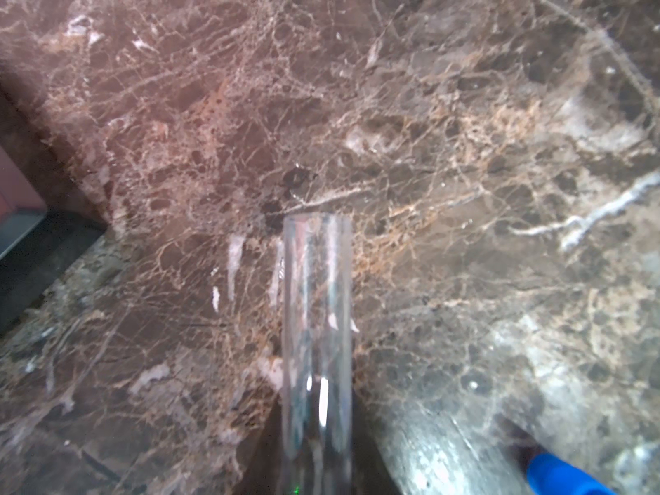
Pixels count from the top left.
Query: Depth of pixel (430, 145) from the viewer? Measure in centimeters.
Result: Looks like 11.4cm.
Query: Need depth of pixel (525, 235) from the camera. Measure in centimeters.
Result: The camera is 11.1cm from pixel (525, 235).
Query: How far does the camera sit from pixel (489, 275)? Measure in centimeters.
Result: About 10.8cm.
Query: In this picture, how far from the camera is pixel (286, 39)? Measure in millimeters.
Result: About 117mm from the camera.
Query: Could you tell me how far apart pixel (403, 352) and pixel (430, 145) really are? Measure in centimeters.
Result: My estimate is 7.6cm.
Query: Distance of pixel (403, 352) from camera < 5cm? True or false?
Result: False
